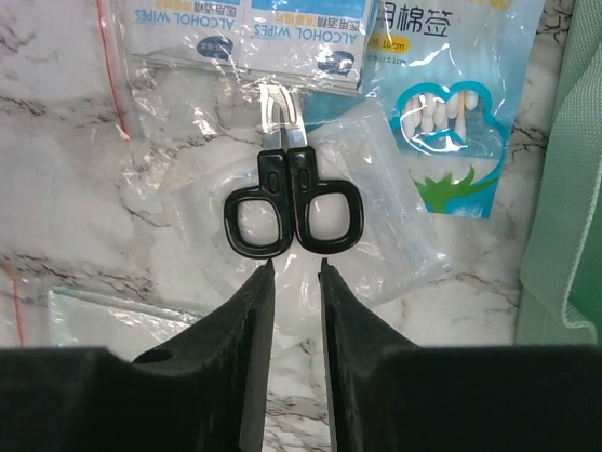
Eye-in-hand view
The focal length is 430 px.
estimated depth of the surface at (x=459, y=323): 229 mm.
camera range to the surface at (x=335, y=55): 168 mm.
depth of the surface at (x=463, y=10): 166 mm.
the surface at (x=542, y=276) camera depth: 170 mm.
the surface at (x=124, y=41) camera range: 182 mm.
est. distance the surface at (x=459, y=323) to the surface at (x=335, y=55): 154 mm.
